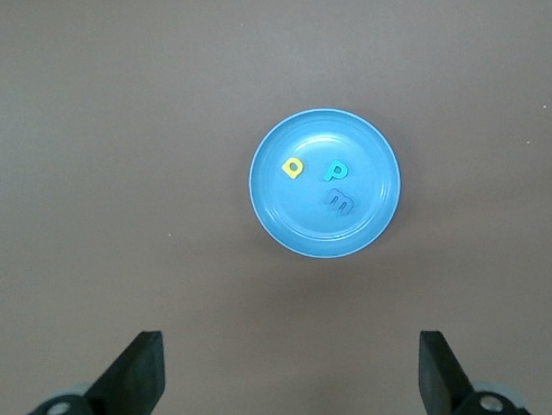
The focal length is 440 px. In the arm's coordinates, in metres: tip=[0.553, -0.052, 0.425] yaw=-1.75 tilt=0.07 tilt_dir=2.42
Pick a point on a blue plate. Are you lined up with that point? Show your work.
Blue plate: pixel (325, 183)
Spot straight below the gripper: (324, 175)
Offset right in the image ≈ 0.001 m
Offset up in the image ≈ -0.010 m
Image right, in the arm's axes = (cos(yaw), sin(yaw)) = (cos(-1.75), sin(-1.75)) = (-0.178, -0.984)
Image up, in the arm's axes = (-sin(yaw), cos(yaw)) = (0.984, -0.178)
Move = offset right · image right + offset up · image up = 0.001 · (-0.178, -0.984) + (-0.010) · (0.984, -0.178) = (-0.010, 0.001) m
Goal = tip + move = (0.553, -0.052) + (-0.010, 0.001) = (0.543, -0.051) m
Distance to move = √((-0.010)² + 0.001²) = 0.010 m
Lined up (within 0.02 m)? 0.010 < 0.02, so yes
